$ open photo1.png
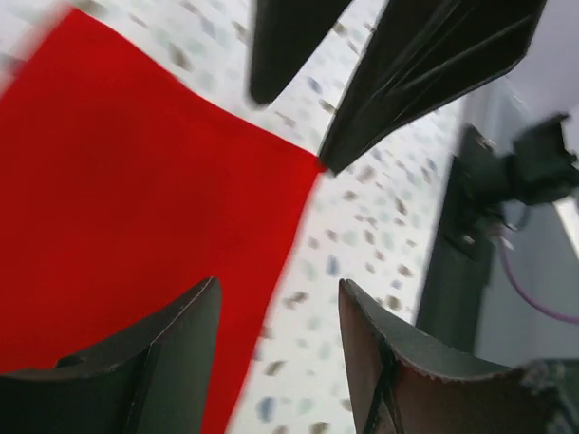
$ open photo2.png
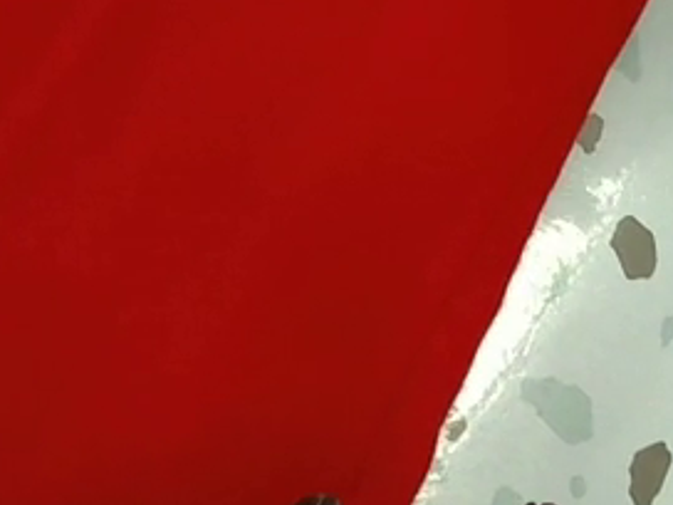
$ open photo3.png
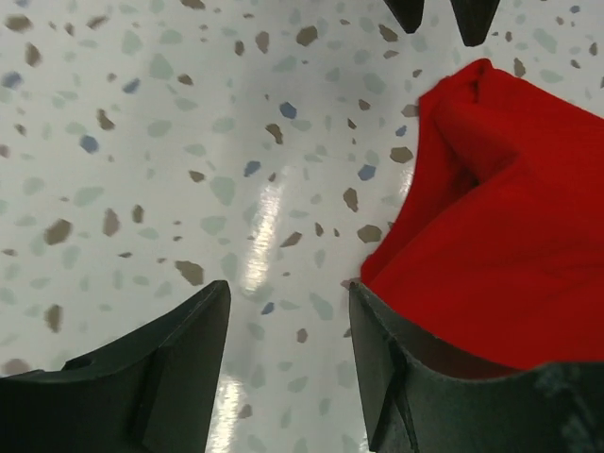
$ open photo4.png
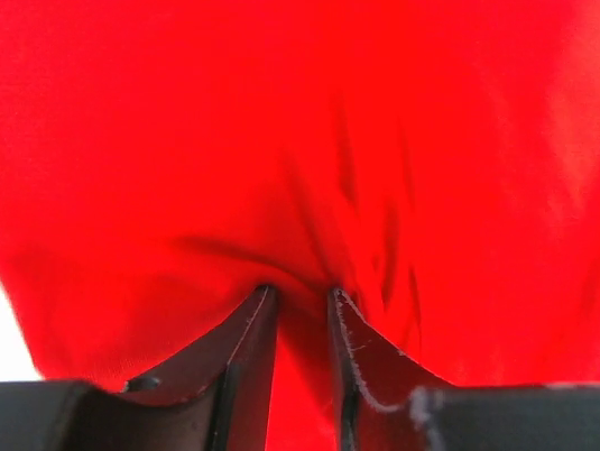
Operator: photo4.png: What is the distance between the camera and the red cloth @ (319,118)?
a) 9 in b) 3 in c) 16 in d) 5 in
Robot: d)
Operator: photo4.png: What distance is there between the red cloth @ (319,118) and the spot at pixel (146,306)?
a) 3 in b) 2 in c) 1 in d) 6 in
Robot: a)
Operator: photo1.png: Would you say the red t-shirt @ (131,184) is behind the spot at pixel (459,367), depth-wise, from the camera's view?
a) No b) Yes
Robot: b)
